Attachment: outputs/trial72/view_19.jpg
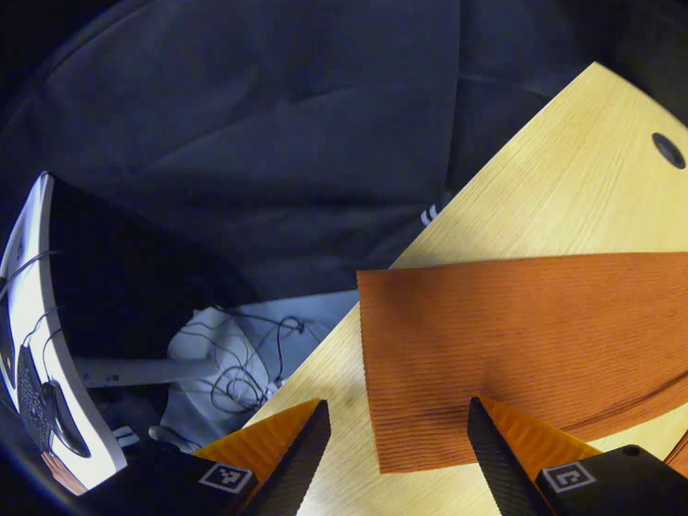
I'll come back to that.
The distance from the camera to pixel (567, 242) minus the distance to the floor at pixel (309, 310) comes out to -796 millimeters.
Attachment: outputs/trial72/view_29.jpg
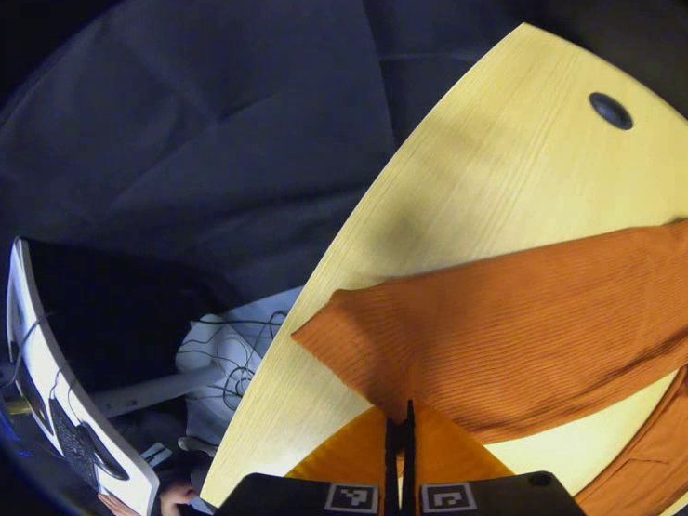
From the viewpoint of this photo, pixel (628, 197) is 151 millimeters away.
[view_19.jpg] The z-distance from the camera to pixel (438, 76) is 370 millimeters.
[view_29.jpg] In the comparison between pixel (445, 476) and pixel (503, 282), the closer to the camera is pixel (445, 476).
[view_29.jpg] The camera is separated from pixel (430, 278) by 167 millimeters.
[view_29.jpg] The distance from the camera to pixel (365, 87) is 418 millimeters.
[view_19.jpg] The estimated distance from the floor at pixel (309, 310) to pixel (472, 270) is 839 millimeters.
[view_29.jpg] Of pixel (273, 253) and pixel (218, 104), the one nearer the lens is pixel (218, 104).
